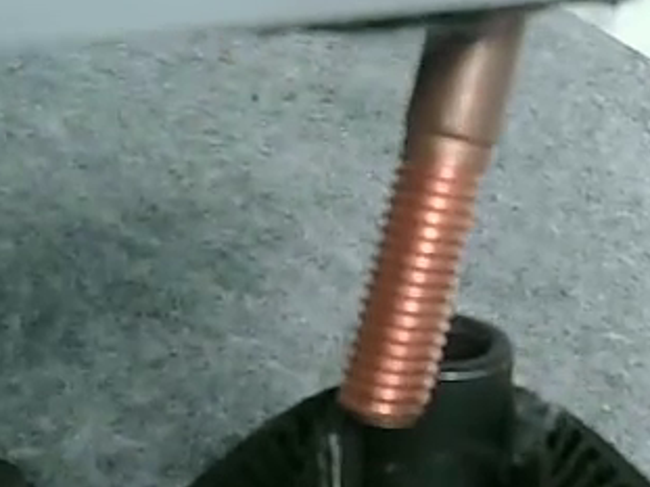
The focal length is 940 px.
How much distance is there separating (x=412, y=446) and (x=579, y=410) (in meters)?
0.18

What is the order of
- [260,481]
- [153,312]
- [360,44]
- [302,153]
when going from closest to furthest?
[260,481] < [153,312] < [302,153] < [360,44]

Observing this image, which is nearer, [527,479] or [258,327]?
[527,479]

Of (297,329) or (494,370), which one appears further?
(297,329)

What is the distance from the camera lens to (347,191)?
34.1cm

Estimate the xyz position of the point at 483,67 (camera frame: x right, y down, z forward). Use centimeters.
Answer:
(1.8, -2.0, 10.4)

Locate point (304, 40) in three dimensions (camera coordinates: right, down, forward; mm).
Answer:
(-9, -89, 419)

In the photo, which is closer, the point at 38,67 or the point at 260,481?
the point at 260,481

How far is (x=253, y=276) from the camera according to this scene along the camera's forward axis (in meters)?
0.30

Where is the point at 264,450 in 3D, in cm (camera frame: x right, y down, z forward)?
(-0.7, 2.4, 11.2)

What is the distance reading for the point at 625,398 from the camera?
0.28 m

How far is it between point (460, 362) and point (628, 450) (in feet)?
0.58

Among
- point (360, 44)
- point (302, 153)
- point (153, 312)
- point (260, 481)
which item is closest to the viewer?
point (260, 481)

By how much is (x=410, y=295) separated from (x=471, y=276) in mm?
212

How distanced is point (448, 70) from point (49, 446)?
0.17m

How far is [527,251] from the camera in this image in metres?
0.33

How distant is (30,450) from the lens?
240 mm

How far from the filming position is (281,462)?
0.11 metres

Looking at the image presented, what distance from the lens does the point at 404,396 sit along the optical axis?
0.368 feet

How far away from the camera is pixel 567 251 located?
0.34 meters

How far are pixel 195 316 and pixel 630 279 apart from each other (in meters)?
0.15

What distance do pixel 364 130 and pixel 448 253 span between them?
0.27 meters

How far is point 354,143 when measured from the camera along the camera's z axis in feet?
1.19
